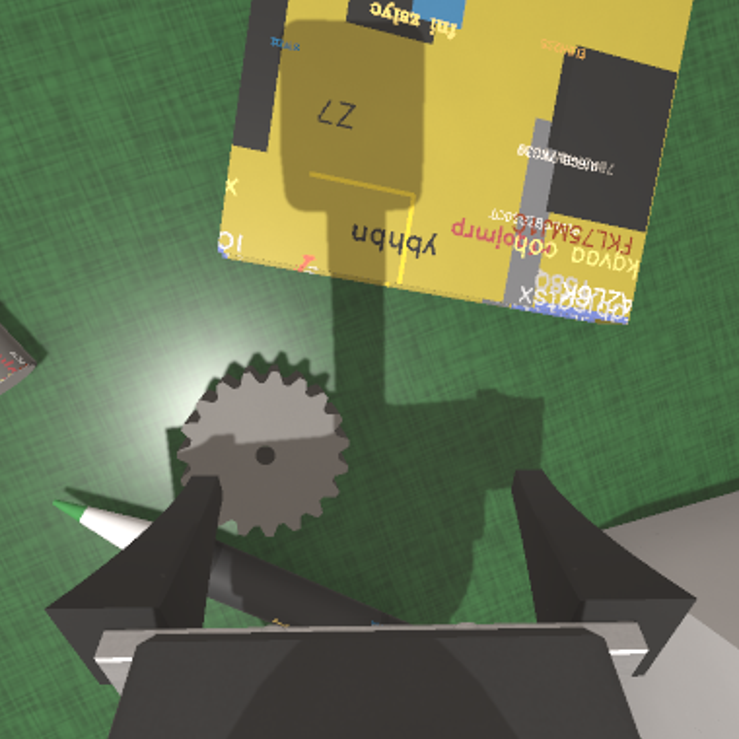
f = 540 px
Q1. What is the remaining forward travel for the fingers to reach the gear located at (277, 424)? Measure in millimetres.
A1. 27

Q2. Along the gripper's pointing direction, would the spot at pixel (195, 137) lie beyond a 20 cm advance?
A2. No

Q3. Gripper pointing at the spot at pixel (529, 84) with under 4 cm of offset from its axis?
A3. No

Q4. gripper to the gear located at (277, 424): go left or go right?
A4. left

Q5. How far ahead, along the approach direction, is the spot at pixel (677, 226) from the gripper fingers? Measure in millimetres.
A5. 102

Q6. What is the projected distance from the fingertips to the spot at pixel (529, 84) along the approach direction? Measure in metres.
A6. 0.097

